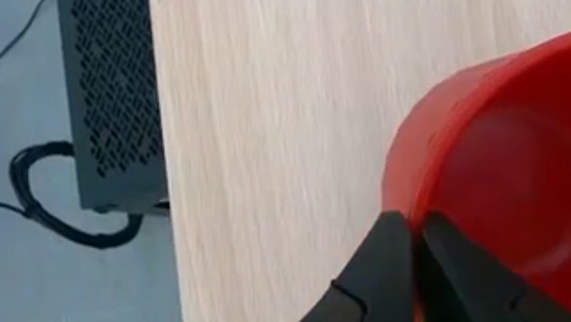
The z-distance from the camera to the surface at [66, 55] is 80cm.
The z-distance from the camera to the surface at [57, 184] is 138cm.
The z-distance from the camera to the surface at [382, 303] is 7cm.
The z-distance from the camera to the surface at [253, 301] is 21cm.
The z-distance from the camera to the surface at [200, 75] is 24cm.
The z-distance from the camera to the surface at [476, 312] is 7cm.
